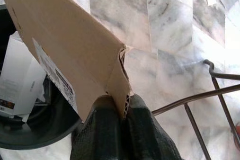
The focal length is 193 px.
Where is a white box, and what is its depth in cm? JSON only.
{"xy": [15, 84], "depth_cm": 49.8}
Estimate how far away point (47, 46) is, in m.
0.18
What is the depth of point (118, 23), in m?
0.84
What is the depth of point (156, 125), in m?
0.07
